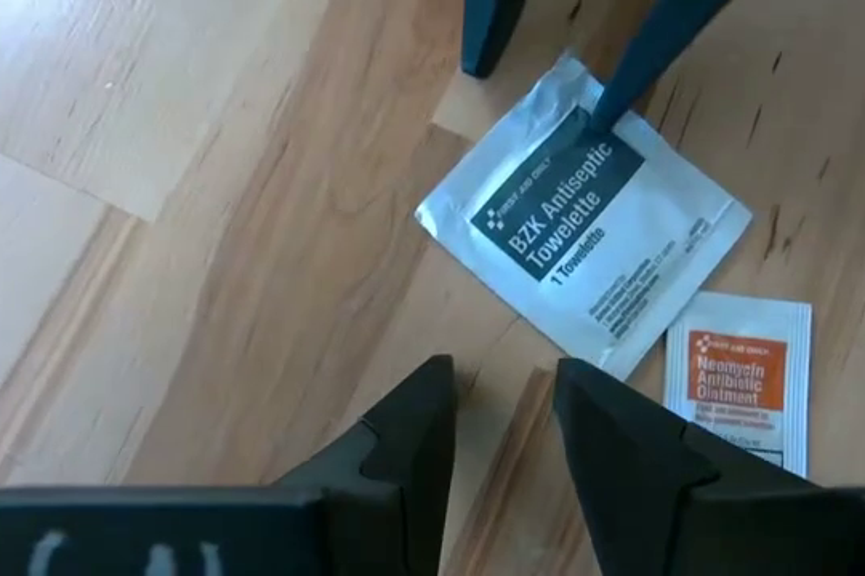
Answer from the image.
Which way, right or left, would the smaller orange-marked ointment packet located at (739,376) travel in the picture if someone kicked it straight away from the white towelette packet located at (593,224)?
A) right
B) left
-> A
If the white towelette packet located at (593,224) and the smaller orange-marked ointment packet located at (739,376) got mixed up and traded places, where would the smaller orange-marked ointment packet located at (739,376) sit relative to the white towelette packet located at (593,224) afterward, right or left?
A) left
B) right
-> A
